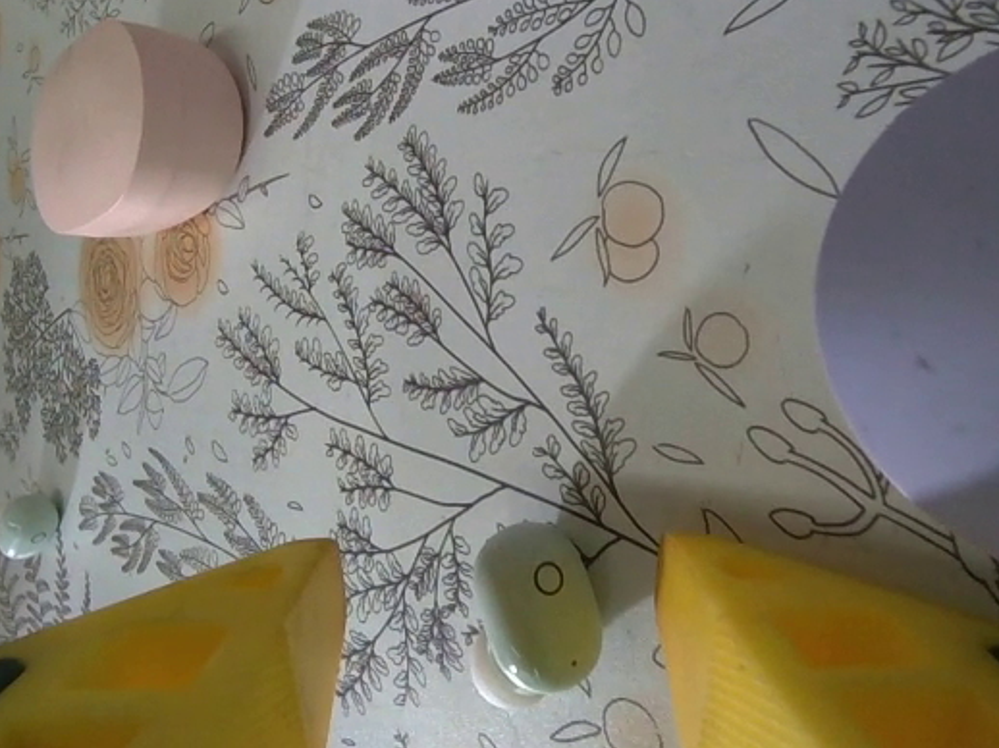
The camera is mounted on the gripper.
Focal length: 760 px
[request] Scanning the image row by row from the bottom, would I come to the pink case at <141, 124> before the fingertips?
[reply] No.
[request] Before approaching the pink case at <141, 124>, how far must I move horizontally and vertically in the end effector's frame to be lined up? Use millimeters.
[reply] Go 66 mm to the left and 40 mm up.
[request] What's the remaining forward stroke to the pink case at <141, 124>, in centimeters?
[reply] 7.0 cm more.
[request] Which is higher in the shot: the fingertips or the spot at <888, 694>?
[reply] In the shot, the fingertips appear higher than the spot at <888, 694>.
